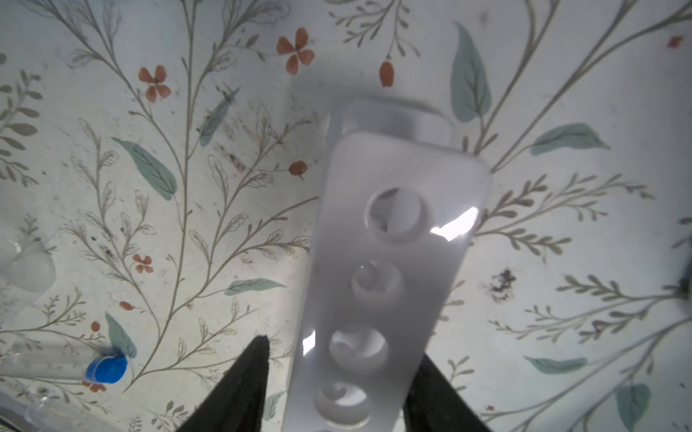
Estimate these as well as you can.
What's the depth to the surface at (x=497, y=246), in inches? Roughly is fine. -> I'd estimate 4 inches.
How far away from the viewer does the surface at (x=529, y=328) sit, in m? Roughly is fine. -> The camera is 0.12 meters from the surface at (x=529, y=328).
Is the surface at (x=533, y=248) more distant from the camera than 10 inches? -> No
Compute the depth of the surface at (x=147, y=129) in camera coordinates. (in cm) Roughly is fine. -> The camera is 11 centimeters from the surface at (x=147, y=129).
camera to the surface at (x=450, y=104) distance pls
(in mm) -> Roughly 93 millimeters.
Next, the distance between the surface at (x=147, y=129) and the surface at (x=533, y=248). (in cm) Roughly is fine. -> It comes to 18 centimeters.
